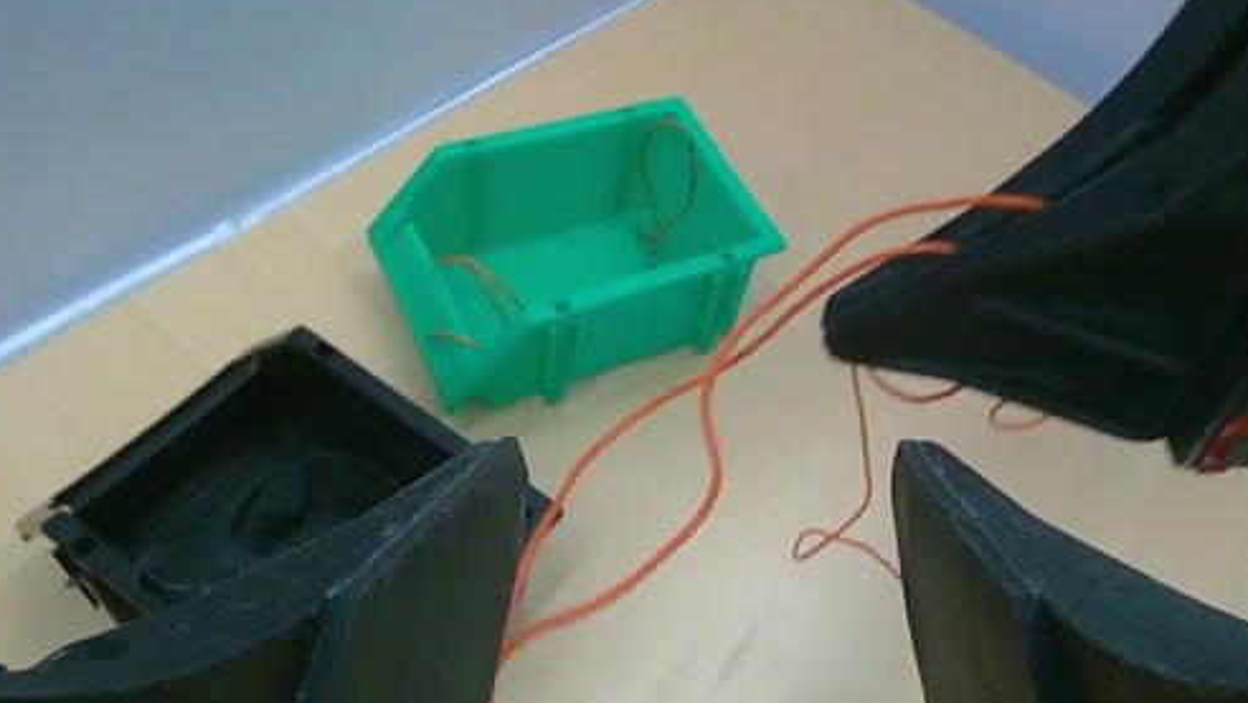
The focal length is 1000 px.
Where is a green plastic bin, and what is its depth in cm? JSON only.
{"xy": [622, 232], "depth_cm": 58.9}
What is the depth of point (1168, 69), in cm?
20.3
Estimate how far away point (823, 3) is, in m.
0.784
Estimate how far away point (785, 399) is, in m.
0.542
